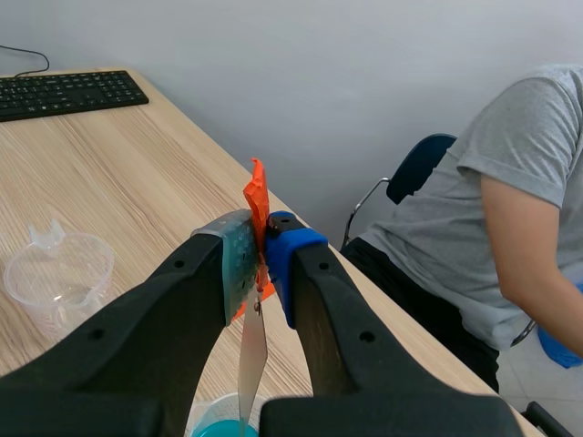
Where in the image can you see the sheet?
[250,365]

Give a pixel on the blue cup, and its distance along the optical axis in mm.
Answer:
(223, 423), 340 mm

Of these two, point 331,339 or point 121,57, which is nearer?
point 331,339

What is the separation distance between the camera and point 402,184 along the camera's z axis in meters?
0.94

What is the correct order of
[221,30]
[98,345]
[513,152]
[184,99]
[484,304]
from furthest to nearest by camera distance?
[184,99] > [221,30] > [484,304] > [513,152] > [98,345]

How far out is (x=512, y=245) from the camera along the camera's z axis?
1.932 ft

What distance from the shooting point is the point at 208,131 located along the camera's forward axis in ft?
3.08

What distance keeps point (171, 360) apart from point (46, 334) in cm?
39.8

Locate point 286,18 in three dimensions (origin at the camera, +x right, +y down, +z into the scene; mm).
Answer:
(-23, -424, 759)

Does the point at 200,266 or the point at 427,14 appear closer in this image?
the point at 200,266

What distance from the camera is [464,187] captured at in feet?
2.33

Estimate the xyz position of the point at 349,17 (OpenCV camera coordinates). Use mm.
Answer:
(112, -427, 760)

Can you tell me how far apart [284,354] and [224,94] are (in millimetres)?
656

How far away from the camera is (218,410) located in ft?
1.05

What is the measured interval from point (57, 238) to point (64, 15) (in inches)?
24.43

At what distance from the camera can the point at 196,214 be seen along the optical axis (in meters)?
0.57

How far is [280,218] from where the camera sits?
12.2 cm

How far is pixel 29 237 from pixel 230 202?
0.28 metres

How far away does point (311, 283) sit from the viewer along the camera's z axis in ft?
0.28
